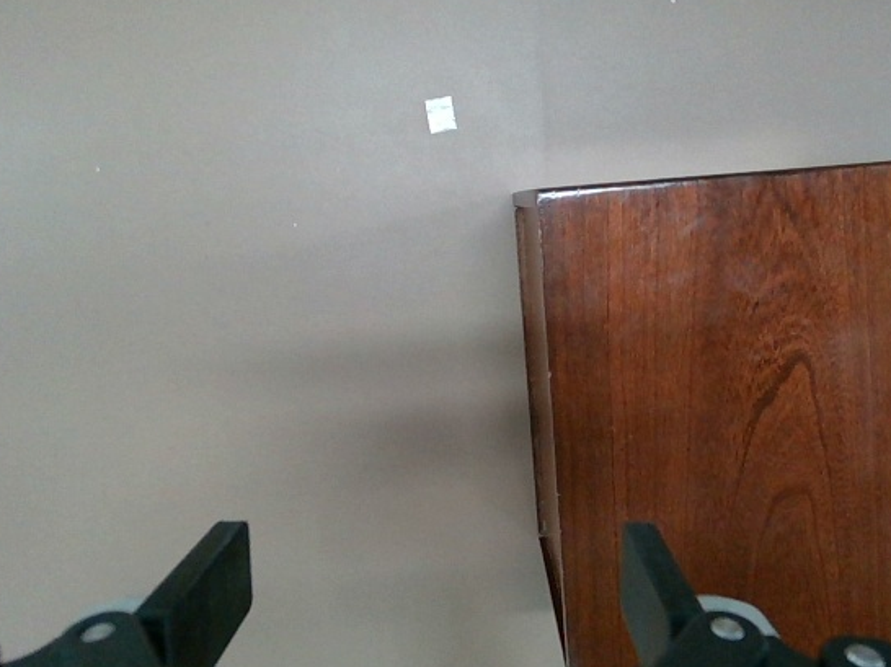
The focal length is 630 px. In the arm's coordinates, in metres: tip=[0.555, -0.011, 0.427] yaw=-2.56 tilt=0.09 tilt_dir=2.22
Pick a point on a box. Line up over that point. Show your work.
Box: at (749, 392)
Going straight down, the gripper lands at: (462, 285)
Gap right in the image ≈ 0.182 m
Gap up in the image ≈ -0.040 m
Image right, in the arm's axes = (cos(yaw), sin(yaw)) = (cos(-2.56), sin(-2.56)) = (-0.836, -0.549)
Image up, in the arm's axes = (-sin(yaw), cos(yaw)) = (0.549, -0.836)
Move = gap right × image right + gap up × image up = 0.182 × (-0.836, -0.549) + (-0.040) × (0.549, -0.836) = (-0.174, -0.066) m
New position = tip + move = (0.555, -0.011) + (-0.174, -0.066) = (0.381, -0.077) m
Distance to move = √((-0.174)² + (-0.066)²) = 0.186 m
Lined up already (within 0.02 m)? 0.186 ≥ 0.02, so no
